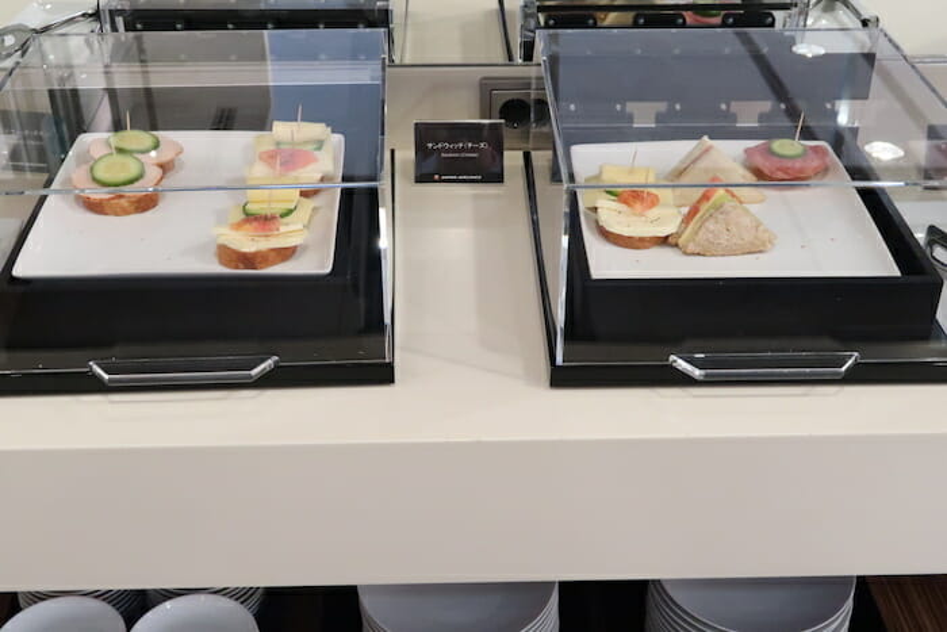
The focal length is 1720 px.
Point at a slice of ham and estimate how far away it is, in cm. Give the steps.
Position in the image: (149, 157)
Endpoints: (89, 149), (183, 152)
Span in pixels = sqrt((183 - 89)**2 + (152 - 149)**2) = 94 px
Real span ~ 10.1 cm
Distance = focal length * real span / span in pixels = 1720 * 10.1 / 94 = 184.8 cm
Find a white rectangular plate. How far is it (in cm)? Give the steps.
Position in the image: (168, 221)
Endpoints: (27, 240), (338, 194)
Span in pixels = sqrt((338 - 27)**2 + (240 - 194)**2) = 314 px
Real span ~ 32.5 cm
Distance = focal length * real span / span in pixels = 1720 * 32.5 / 314 = 178.0 cm
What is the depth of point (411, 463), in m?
1.737
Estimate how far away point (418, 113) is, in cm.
213.7
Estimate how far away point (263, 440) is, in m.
1.719
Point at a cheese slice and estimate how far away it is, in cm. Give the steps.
Position in the image: (261, 240)
Endpoints: (217, 240), (305, 237)
Span in pixels = sqrt((305 - 217)**2 + (240 - 237)**2) = 88 px
Real span ~ 9.0 cm
Distance = focal length * real span / span in pixels = 1720 * 9.0 / 88 = 175.9 cm
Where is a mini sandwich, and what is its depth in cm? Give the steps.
Position in the image: (721, 228)
Endpoints: (682, 223), (775, 236)
Span in pixels = sqrt((775 - 682)**2 + (236 - 223)**2) = 94 px
Real span ~ 9.7 cm
Distance = focal length * real span / span in pixels = 1720 * 9.7 / 94 = 177.5 cm
